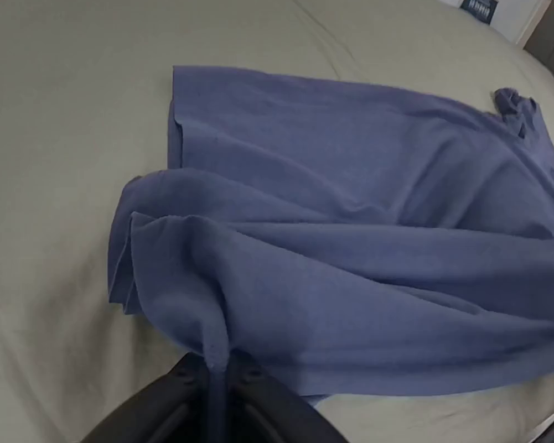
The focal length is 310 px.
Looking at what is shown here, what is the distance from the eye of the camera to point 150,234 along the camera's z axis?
0.128 metres

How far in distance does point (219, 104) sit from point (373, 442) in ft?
0.778

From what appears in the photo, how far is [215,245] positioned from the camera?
12.5 cm

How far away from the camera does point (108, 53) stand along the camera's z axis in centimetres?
22.8

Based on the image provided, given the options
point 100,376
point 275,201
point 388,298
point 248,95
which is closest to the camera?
point 100,376

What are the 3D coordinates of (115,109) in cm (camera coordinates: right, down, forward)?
(-11.4, -8.3, 19.7)

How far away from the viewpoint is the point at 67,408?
103mm

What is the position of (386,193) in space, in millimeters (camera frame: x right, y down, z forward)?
(78, -19, 215)

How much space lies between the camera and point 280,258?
135 millimetres

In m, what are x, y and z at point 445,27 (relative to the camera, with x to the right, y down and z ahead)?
(0.401, -0.431, 0.569)

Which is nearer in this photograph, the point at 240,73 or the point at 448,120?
the point at 240,73

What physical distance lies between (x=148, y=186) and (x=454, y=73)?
475mm

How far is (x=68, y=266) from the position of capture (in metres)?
0.136

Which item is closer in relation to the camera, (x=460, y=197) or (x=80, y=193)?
(x=80, y=193)

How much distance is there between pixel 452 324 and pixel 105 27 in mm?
388

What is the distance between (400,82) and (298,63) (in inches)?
5.01

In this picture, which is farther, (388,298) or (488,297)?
(488,297)

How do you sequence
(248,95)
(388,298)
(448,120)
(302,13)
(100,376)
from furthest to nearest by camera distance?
(302,13)
(448,120)
(248,95)
(388,298)
(100,376)

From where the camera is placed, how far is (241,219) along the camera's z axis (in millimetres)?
168

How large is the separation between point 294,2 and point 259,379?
0.464 meters

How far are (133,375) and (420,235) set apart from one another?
175 mm

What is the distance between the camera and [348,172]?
215 mm

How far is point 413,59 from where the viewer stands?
14.93 inches
